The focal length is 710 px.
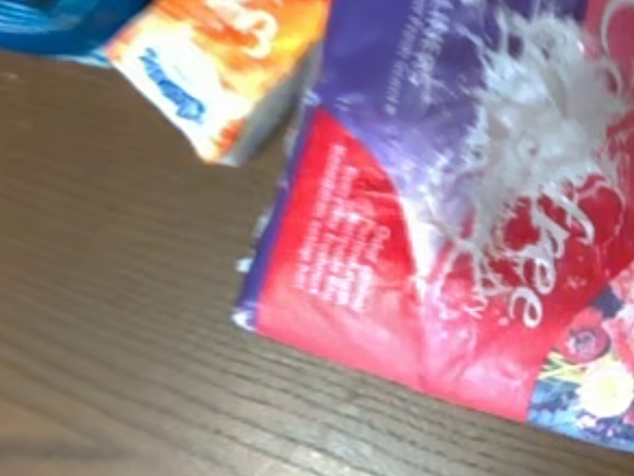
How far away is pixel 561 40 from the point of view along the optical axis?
156mm

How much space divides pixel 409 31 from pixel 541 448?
0.136m

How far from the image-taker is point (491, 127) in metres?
0.161

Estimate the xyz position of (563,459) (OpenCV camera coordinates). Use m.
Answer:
(0.079, 0.071, 0.216)

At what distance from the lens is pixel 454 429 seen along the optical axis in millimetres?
227

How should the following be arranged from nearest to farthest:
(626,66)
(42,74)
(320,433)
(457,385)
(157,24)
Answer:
1. (626,66)
2. (457,385)
3. (157,24)
4. (320,433)
5. (42,74)

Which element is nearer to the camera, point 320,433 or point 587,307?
point 587,307

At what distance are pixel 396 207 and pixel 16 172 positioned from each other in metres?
0.169

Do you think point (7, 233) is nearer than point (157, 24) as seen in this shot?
No

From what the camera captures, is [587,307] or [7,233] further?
[7,233]

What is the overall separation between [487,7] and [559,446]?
0.137 metres

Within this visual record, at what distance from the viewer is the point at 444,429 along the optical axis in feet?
0.750

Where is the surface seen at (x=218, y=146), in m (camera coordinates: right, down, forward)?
(-0.029, -0.027, 0.217)

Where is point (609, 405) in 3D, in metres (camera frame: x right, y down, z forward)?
(0.070, 0.040, 0.161)

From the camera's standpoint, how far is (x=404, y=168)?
170 millimetres

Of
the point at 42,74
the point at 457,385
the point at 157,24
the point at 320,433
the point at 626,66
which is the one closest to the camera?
the point at 626,66

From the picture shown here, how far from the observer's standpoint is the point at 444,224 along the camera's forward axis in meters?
0.167

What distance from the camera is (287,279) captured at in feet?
0.601

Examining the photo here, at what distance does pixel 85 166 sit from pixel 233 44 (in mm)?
89

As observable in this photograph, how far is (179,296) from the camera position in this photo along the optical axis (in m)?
0.257

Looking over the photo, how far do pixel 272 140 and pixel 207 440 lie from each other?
0.110 meters

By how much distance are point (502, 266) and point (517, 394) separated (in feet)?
0.110

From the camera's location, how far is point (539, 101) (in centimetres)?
15.7
